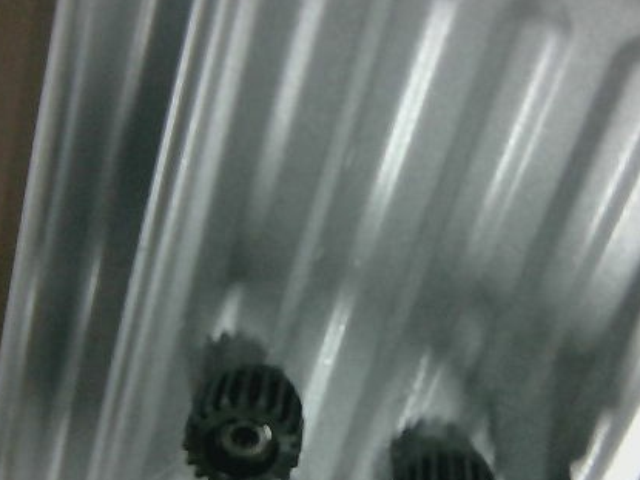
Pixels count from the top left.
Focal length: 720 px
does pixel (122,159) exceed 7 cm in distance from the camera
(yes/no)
Yes.

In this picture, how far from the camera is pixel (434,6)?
11.6 cm.

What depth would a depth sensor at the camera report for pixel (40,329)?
13.7 cm.

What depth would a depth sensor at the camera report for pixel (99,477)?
14.6 cm.

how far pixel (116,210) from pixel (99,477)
5.6 cm.

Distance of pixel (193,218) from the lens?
12.9 cm.

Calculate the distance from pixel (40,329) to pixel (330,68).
7.2 cm.

